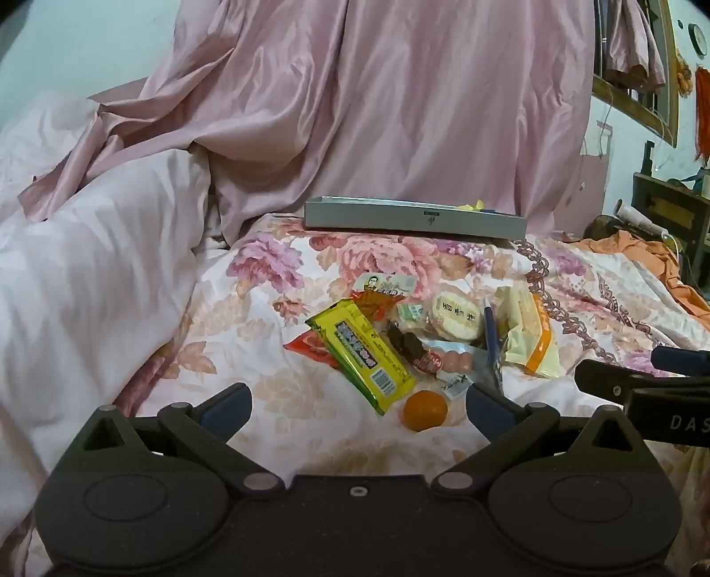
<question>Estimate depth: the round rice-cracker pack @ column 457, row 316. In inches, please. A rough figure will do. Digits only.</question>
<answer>15</answer>
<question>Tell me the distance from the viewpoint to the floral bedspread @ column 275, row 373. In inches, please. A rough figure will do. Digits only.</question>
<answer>12</answer>
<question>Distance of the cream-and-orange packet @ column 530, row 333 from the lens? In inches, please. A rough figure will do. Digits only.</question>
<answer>13</answer>
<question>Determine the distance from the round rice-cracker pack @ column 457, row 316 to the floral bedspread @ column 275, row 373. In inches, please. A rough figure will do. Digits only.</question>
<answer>8</answer>
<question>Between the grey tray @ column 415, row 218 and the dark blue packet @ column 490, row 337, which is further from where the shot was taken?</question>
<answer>grey tray</answer>
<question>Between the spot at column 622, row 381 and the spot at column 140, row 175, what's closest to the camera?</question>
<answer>spot at column 622, row 381</answer>
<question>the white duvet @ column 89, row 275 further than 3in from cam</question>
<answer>Yes.</answer>
